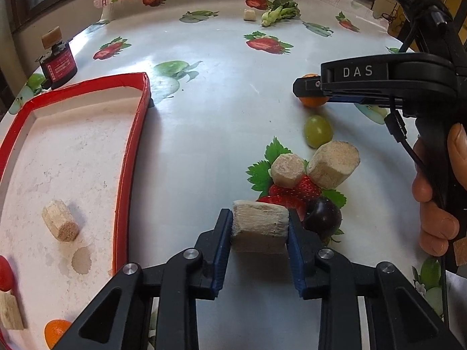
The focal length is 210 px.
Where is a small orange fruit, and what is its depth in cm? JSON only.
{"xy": [311, 102], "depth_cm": 19.9}
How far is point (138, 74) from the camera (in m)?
0.164
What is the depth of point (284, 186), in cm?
14.9
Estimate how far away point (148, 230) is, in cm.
12.1
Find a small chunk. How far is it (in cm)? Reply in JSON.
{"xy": [287, 170], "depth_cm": 14.3}
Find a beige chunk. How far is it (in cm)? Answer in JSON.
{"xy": [334, 161], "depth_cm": 14.2}
